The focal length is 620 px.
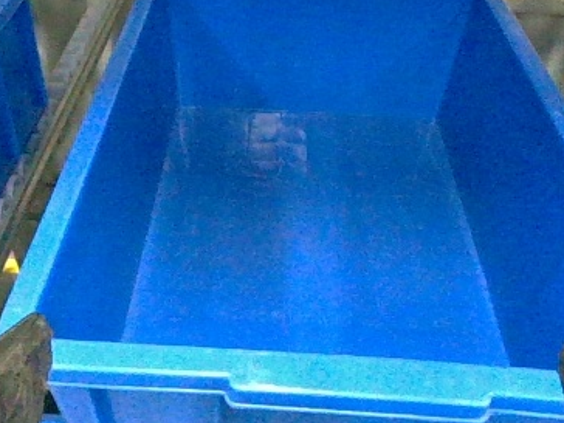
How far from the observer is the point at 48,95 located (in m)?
0.68

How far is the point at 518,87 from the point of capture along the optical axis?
0.55 metres

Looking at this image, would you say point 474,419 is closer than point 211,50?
Yes

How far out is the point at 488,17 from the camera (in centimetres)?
62.8

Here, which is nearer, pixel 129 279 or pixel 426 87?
pixel 129 279

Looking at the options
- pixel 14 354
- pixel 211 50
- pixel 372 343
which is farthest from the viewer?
pixel 211 50

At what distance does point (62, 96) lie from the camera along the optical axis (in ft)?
2.22

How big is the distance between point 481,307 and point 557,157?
156 millimetres

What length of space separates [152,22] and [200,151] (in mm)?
156

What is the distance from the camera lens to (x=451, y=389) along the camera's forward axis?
0.967 feet

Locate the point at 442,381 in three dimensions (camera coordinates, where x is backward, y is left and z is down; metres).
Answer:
(-0.297, -0.075, 0.080)

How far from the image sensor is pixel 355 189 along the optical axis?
667 millimetres

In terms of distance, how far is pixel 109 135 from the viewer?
18.02 inches

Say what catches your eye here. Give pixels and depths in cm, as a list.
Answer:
- box (367, 380): 29.3 cm

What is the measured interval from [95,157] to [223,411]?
19.5 cm

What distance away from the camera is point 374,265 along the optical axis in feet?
1.92

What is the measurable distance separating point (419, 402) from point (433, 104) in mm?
539

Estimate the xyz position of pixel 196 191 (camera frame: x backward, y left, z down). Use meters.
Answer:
(-0.652, 0.091, -0.022)
